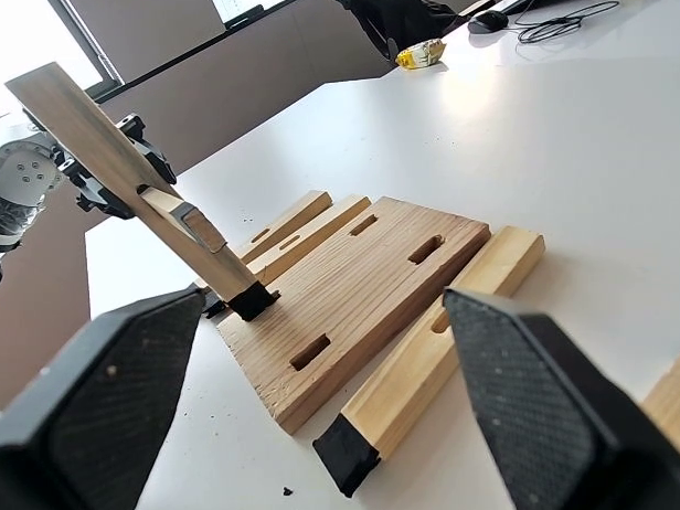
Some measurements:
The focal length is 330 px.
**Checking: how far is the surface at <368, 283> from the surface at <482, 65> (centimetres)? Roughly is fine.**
56 centimetres

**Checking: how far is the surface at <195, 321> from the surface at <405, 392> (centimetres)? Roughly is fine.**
15 centimetres

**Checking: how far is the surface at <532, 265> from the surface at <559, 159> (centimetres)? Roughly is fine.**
16 centimetres

